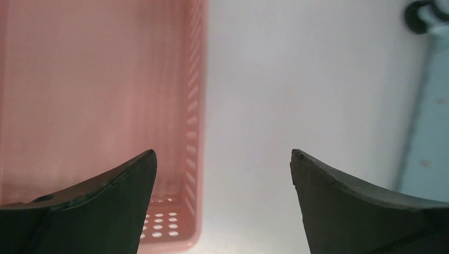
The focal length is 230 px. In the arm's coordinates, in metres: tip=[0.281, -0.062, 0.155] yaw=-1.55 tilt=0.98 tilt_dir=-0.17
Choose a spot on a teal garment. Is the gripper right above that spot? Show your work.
Teal garment: at (424, 177)
Going straight down, the gripper lands at: (194, 149)
Error right in the picture ~ 0.315 m
Error up in the picture ~ -0.042 m
Picture right, in the arm's axes = (cos(yaw), sin(yaw)) = (cos(-1.55), sin(-1.55)) = (0.021, -1.000)
Picture up, in the arm's axes = (-sin(yaw), cos(yaw)) = (1.000, 0.021)
Move = error right * picture right + error up * picture up = 0.315 * (0.021, -1.000) + (-0.042) * (1.000, 0.021) = (-0.035, -0.316) m
Goal = tip + move = (0.281, -0.062) + (-0.035, -0.316) = (0.246, -0.378) m
Length of the move = sqrt((-0.035)**2 + (-0.316)**2) = 0.318 m
Lined up (within 0.02 m)? 0.318 >= 0.02, so no
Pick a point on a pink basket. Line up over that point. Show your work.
Pink basket: at (103, 57)
Going straight down, the gripper lands at: (194, 149)
Error right in the picture ~ -0.107 m
Error up in the picture ~ 0.109 m
Picture right, in the arm's axes = (cos(yaw), sin(yaw)) = (cos(-1.55), sin(-1.55)) = (0.021, -1.000)
Picture up, in the arm's axes = (-sin(yaw), cos(yaw)) = (1.000, 0.021)
Move = error right * picture right + error up * picture up = -0.107 * (0.021, -1.000) + 0.109 * (1.000, 0.021) = (0.107, 0.109) m
Goal = tip + move = (0.281, -0.062) + (0.107, 0.109) = (0.388, 0.047) m
Length of the move = sqrt(0.107**2 + 0.109**2) = 0.153 m
Lined up to begin with (within 0.02 m)? 0.153 >= 0.02, so no
